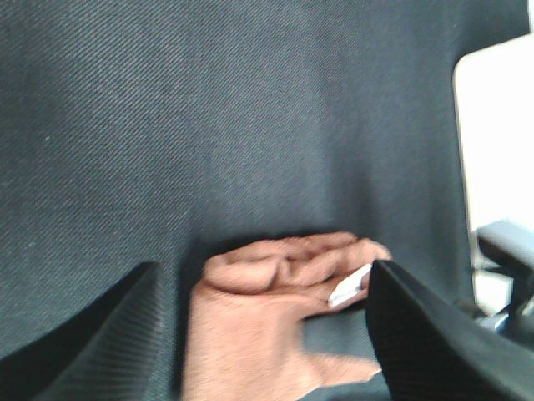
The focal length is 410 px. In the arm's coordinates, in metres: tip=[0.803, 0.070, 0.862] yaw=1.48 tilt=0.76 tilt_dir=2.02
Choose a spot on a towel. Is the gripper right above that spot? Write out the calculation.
Towel: pixel (250, 342)
Where the gripper would land: (110, 241)
Offset right in the picture ≈ 0.057 m
Offset up in the picture ≈ -0.052 m
Picture right, in the arm's axes = (cos(yaw), sin(yaw)) = (cos(1.48), sin(1.48)) = (0.091, 0.996)
Picture up, in the arm's axes = (-sin(yaw), cos(yaw)) = (-0.996, 0.091)
Move = offset right * picture right + offset up * picture up = 0.057 * (0.091, 0.996) + (-0.052) * (-0.996, 0.091) = (0.057, 0.052) m
Target = tip + move = (0.803, 0.070) + (0.057, 0.052) = (0.860, 0.122) m
Length of the move = sqrt(0.057^2 + 0.052^2) = 0.077 m
Lined up (within 0.02 m)? 0.077 >= 0.02, so no
